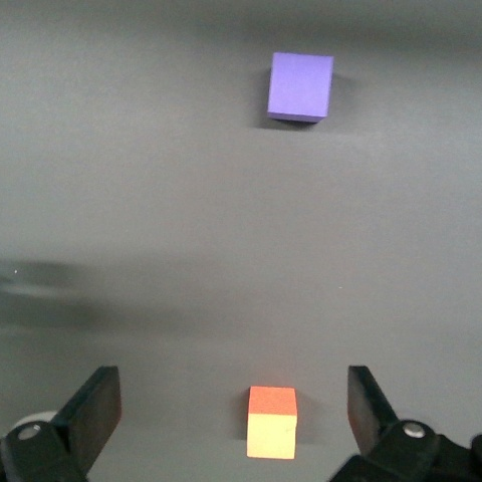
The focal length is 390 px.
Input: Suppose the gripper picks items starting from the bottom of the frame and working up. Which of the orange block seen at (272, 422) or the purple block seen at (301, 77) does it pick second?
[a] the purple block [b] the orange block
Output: a
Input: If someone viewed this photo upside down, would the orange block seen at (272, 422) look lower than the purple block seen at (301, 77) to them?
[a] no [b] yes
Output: a
